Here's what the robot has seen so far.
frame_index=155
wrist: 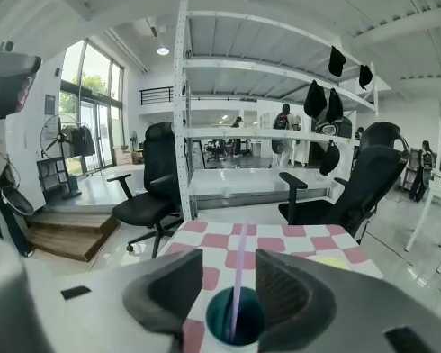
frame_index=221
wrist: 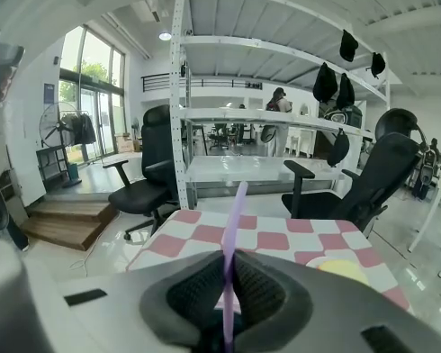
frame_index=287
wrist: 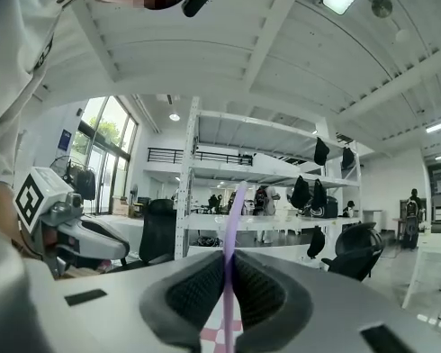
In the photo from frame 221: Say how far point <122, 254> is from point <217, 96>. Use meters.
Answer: 6.83
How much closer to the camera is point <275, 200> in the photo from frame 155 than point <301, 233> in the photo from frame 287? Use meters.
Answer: 1.68
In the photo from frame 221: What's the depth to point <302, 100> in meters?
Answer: 3.24
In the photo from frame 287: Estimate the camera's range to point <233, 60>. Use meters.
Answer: 1.41
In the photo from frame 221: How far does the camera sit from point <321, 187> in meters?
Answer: 1.65
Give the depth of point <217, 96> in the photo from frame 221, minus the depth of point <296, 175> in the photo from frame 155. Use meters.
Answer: 4.86
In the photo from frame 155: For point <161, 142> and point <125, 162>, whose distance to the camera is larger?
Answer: point <125, 162>
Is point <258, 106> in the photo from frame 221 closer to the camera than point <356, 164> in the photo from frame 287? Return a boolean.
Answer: false
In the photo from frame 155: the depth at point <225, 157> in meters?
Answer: 5.04
